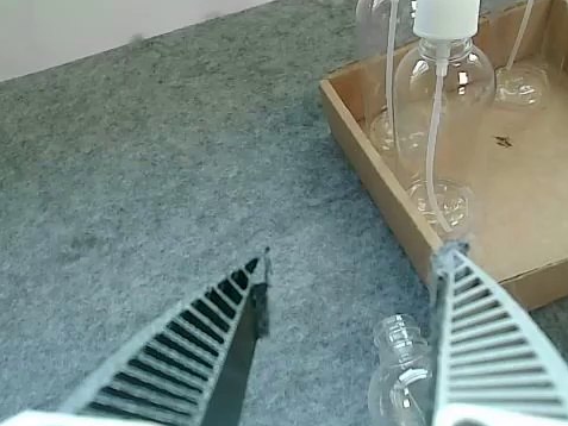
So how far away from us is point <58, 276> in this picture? Around 29.6 centimetres.
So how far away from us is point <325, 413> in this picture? Around 22.7 centimetres.
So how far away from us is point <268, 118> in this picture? Around 34.6 centimetres.
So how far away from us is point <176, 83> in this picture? Around 38.6 centimetres.
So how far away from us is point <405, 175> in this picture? Around 29.5 centimetres.
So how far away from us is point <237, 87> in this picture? Around 37.2 centimetres.
